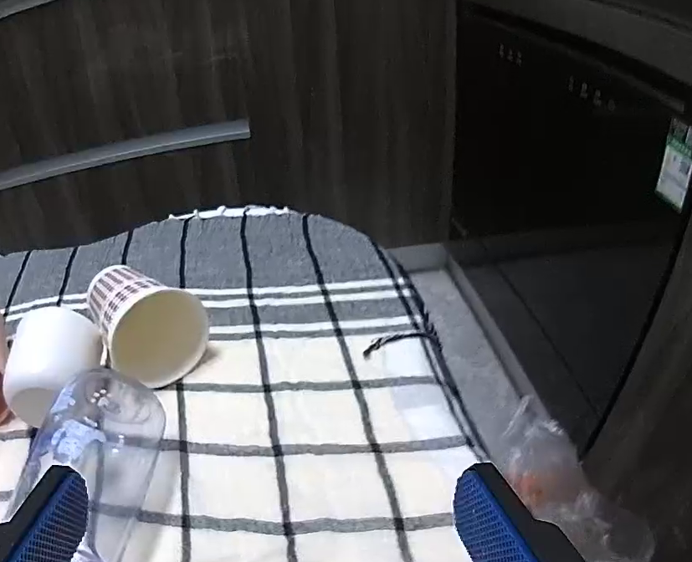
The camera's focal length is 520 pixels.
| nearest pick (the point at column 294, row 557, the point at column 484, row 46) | the point at column 294, row 557 |
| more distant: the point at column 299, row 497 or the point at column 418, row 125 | the point at column 418, row 125 |
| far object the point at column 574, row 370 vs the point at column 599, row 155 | the point at column 574, row 370 |
